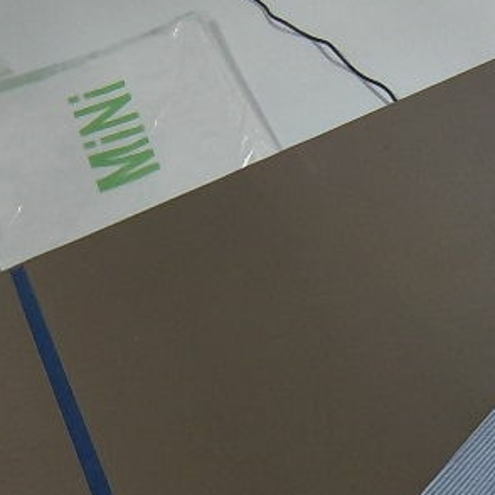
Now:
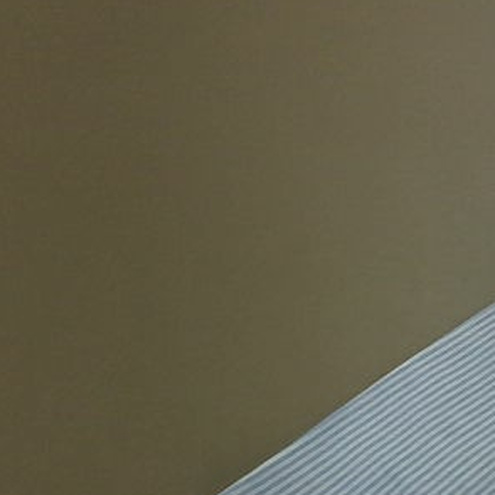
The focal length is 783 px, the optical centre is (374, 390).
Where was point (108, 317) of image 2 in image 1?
[360, 444]
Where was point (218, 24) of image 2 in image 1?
[327, 222]
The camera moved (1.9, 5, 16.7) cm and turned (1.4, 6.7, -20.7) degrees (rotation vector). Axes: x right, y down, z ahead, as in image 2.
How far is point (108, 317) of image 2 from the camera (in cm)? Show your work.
Match in image 1: (360, 444)
Lens distortion: small
Corrected for the turn = (360, 444) rotated by (-1.4, -6.7, 20.7) degrees = (248, 438)
Disparity in x = 248 − 108 = 140 px
Pixels from centre = 248 − 374 = -126 px
Depth = (focal length × move right − pixels from centre × move ahead) ÷ disparity = (783 × 1.9 − (-126) × 16.7) ÷ 140 = (1487.7 − (-2104.2)) ÷ 140 = 3591.9 ÷ 140 = 25.7 cm
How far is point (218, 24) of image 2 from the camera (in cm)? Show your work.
Match in image 1: (327, 222)
Lens distortion: small
Corrected for the turn = (327, 222) rotated by (-1.4, -6.7, 20.7) degrees = (296, 218)
Disparity in y = 218 − 24 = 194 px
Pixels from centre = 218 − 390 = -172 px
Depth = (focal length × move down − pixels from centre × move ahead) ÷ disparity = (783 × 5 − (-172) × 16.7) ÷ 194 = (3915 − (-2872.4)) ÷ 194 = 6787.4 ÷ 194 = 35.0 cm
